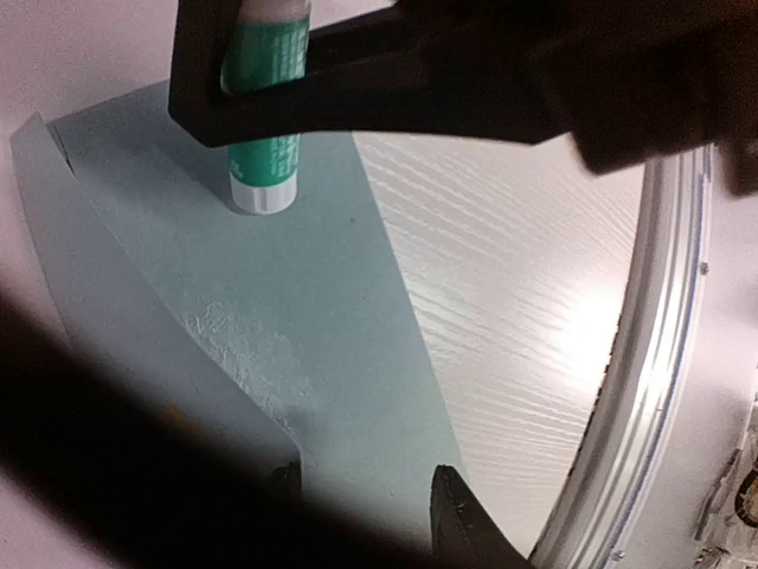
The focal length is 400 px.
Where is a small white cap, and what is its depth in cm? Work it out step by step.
Location: (269, 200)
Opposite edges: (232, 194), (296, 193)
Apparent size = sqrt((296 - 232)^2 + (194 - 193)^2) = 64 px
Real size ≈ 1.8 cm
Distance = focal length * real size / apparent size = 400 * 1.8 / 64 = 11.2 cm
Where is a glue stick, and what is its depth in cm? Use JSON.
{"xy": [269, 38], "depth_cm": 6.6}
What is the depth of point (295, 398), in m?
0.130
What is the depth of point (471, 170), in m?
0.159
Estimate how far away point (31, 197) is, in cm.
9.1
